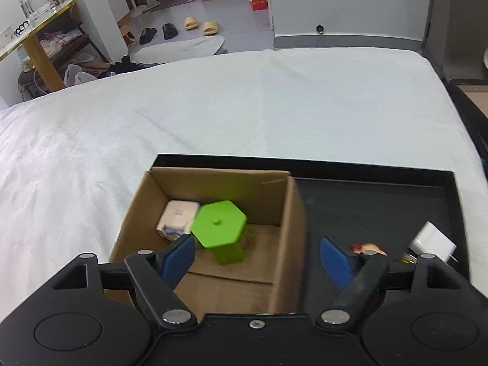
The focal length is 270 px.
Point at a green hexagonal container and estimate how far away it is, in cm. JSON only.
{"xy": [217, 228], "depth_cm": 24.7}
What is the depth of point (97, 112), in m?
0.52
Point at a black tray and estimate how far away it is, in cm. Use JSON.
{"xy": [382, 205], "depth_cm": 28.9}
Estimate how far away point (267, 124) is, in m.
0.41
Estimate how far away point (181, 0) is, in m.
2.26
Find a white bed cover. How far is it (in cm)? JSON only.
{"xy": [57, 166], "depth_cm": 43.8}
